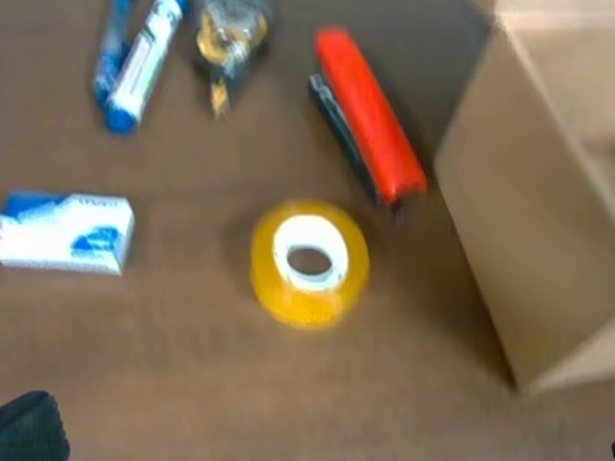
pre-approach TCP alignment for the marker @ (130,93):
11.4 cm to the left; 0.0 cm up
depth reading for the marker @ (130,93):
29.6 cm
